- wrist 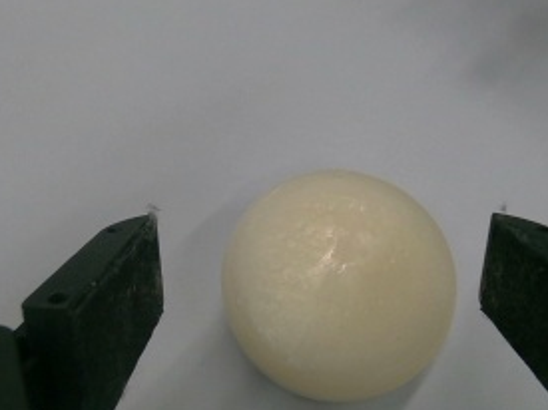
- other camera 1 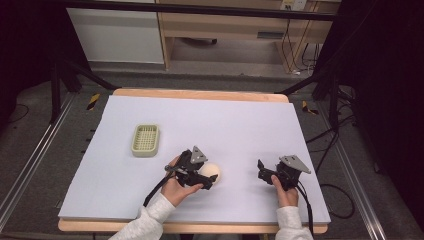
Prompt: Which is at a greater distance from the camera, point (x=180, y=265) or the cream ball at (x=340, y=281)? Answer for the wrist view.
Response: point (x=180, y=265)

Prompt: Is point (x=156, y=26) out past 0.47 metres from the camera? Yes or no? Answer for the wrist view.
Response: no

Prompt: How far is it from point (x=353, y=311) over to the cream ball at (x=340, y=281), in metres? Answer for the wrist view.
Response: 0.008 metres

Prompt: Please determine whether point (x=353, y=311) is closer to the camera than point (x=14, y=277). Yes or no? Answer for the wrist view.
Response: yes

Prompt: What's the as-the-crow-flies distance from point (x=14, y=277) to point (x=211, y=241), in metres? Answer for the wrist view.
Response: 0.069 metres

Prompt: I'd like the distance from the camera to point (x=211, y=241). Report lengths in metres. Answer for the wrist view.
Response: 0.157 metres

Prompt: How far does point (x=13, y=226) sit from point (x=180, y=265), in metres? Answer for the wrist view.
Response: 0.065 metres

